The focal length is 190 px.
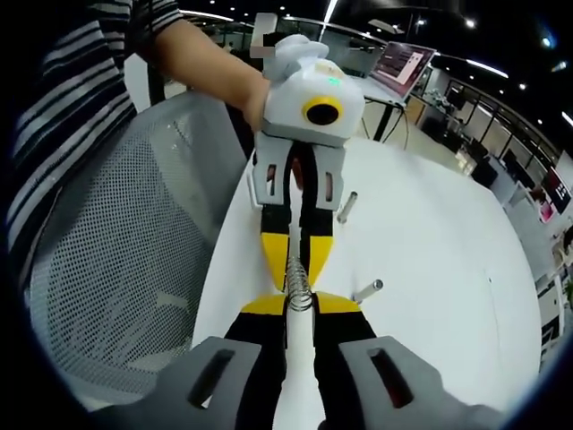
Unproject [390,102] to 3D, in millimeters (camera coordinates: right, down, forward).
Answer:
(303, -342, 463)

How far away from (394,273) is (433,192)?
1.112 ft

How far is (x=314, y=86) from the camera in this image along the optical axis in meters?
0.099

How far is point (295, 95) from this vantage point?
0.344ft

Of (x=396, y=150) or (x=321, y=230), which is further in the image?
(x=396, y=150)

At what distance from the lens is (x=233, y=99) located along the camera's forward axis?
0.636 ft

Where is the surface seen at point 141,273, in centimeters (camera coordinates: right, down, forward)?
(-17.1, 6.9, 15.6)

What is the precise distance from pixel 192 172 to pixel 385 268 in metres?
0.317

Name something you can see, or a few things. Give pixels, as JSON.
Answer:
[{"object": "spring", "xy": [297, 283]}]

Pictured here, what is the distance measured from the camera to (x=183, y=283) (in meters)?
0.205

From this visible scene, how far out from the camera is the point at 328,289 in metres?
0.221

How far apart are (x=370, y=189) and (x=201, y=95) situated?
363 mm

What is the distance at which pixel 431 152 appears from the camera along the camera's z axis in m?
2.863

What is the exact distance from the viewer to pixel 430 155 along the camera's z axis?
8.968ft

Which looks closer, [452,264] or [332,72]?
[332,72]

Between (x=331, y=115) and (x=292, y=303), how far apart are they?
0.129m

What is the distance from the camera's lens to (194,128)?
0.240 m

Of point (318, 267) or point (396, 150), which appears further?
point (396, 150)
